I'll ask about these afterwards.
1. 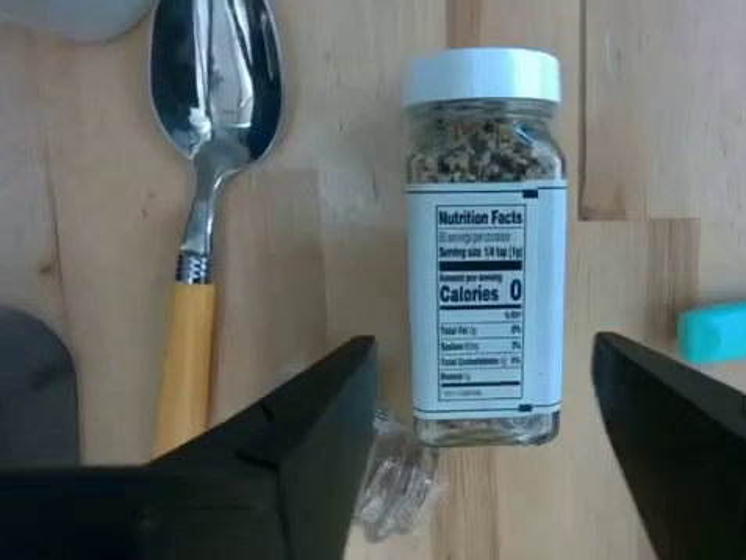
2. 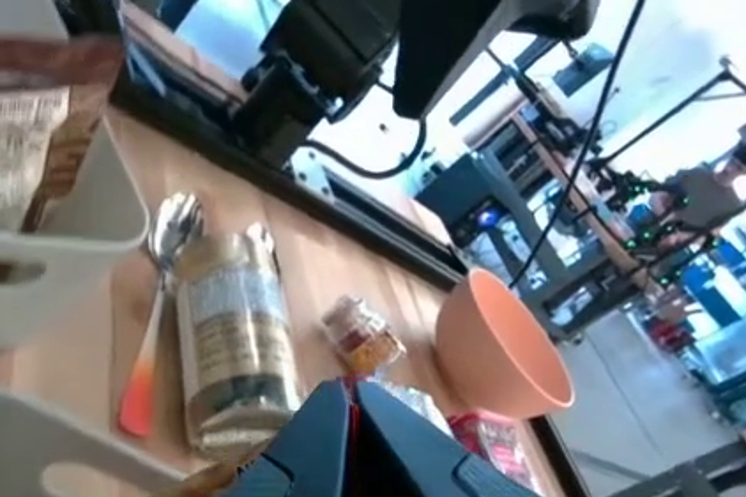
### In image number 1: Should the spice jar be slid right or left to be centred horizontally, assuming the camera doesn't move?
left

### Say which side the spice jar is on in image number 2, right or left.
left

